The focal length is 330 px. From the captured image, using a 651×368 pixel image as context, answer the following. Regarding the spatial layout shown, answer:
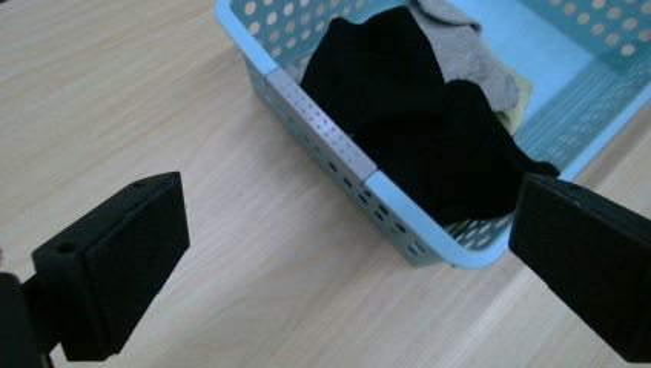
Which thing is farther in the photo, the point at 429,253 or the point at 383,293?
the point at 383,293

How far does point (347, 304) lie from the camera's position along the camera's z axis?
8.56 inches

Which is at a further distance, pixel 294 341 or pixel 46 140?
pixel 46 140

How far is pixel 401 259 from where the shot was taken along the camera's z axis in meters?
0.230

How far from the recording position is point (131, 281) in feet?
0.220

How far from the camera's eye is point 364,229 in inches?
9.33

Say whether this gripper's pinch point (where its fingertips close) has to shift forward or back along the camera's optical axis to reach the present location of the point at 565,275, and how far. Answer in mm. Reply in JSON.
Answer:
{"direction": "back", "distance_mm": 36}

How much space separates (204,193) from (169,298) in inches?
2.87

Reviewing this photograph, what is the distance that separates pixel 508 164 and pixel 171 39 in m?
0.287

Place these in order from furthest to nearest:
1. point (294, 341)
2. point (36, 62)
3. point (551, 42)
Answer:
point (551, 42)
point (36, 62)
point (294, 341)

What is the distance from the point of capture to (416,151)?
8.55 inches

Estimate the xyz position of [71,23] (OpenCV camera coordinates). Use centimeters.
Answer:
(-22.6, -14.3, 29.4)

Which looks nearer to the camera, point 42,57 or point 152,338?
point 152,338

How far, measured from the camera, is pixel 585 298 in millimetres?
71

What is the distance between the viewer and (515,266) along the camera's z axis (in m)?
0.233

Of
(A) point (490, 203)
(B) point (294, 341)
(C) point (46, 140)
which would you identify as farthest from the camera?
(C) point (46, 140)

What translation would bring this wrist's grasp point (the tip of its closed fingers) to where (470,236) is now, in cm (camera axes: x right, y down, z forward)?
(7.4, 2.9, 8.1)

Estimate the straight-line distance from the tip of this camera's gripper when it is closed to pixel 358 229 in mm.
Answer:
129

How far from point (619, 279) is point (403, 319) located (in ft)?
0.552

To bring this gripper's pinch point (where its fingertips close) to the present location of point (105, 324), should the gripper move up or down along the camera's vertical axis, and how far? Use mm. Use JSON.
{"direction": "down", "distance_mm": 24}

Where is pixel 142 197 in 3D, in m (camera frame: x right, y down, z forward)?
(-0.041, 0.003, 0.074)

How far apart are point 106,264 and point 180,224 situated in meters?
0.027

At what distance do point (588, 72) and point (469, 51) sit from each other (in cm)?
12.5

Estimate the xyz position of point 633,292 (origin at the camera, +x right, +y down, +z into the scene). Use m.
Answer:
(0.056, 0.020, 0.061)

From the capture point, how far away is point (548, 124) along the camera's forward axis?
277mm

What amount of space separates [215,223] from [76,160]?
11.8 cm

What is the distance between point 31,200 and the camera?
0.233 m
